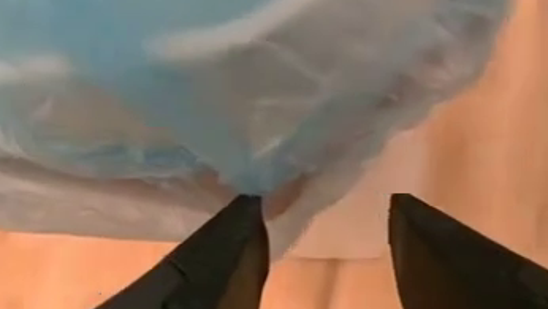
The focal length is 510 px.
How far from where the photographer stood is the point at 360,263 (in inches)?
13.59

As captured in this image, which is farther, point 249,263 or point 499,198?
point 499,198

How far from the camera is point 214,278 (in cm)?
6.9

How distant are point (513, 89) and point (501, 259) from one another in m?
0.315

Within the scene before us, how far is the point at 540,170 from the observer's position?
32.8 centimetres

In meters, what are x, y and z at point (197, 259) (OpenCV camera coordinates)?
(-0.011, 0.015, 0.074)

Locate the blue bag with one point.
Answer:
(168, 13)

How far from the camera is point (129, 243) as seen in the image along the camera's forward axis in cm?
41.2

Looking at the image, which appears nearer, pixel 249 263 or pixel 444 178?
pixel 249 263

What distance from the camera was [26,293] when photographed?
1.401 ft

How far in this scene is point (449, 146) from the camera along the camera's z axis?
35.3 centimetres

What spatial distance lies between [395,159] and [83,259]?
260 mm

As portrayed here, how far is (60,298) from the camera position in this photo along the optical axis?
41.5 centimetres

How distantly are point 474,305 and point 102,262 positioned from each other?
0.388m

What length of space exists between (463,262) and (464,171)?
0.946 ft

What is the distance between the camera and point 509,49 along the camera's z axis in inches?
14.33

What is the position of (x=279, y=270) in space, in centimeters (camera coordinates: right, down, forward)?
(0.4, 8.0, 36.3)
